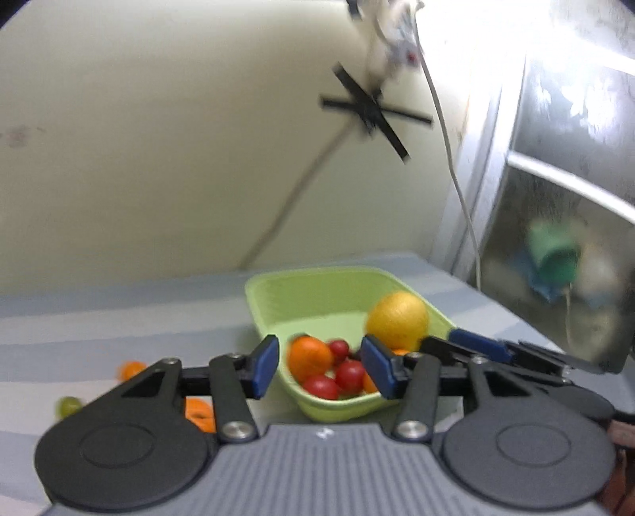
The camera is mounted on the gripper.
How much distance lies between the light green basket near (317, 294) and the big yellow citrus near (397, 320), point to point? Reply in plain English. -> As the crow flies, the light green basket near (317, 294) to the big yellow citrus near (397, 320) is 106 millimetres.
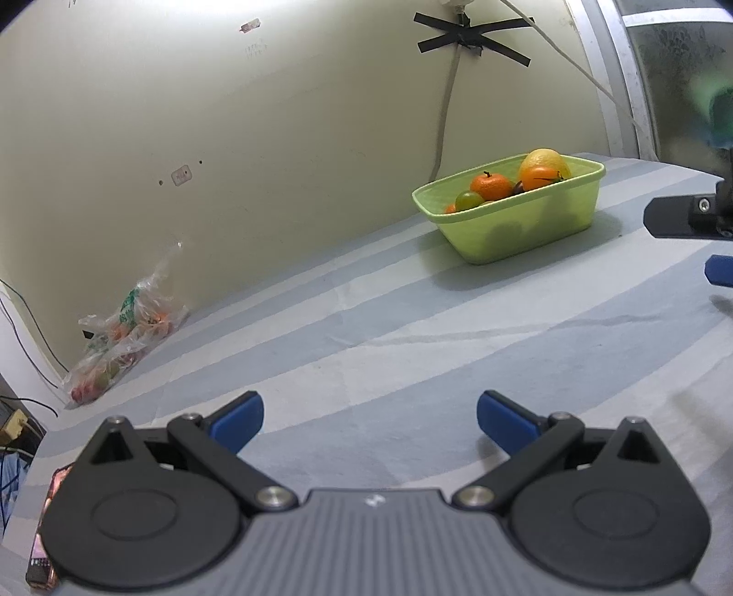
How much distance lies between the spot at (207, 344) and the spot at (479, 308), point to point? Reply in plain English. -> As the crow flies, the spot at (207, 344) to the spot at (479, 308) is 310 millimetres.
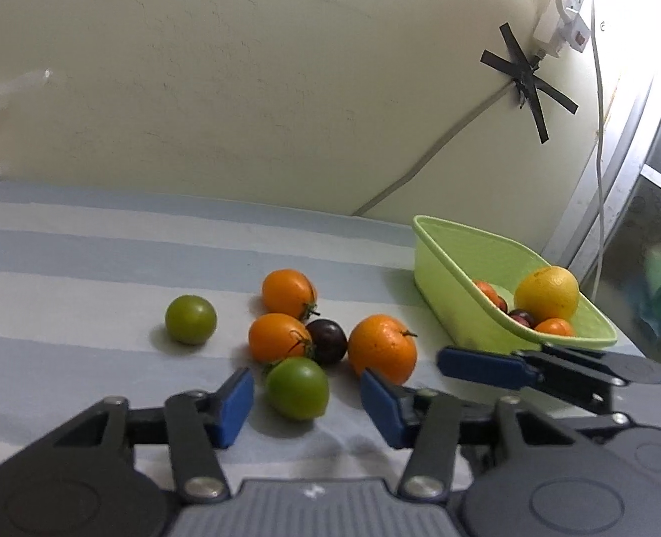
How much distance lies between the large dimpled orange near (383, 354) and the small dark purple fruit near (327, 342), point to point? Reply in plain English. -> As the crow flies, the large dimpled orange near (383, 354) to the small dark purple fruit near (327, 342) is 31 millimetres.
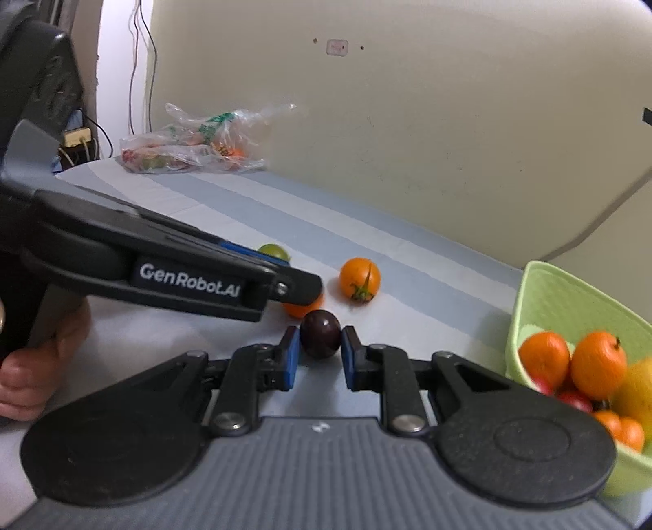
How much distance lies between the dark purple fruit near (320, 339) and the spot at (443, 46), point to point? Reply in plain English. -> As the crow flies, the dark purple fruit near (320, 339) to the spot at (443, 46) is 353 millimetres.
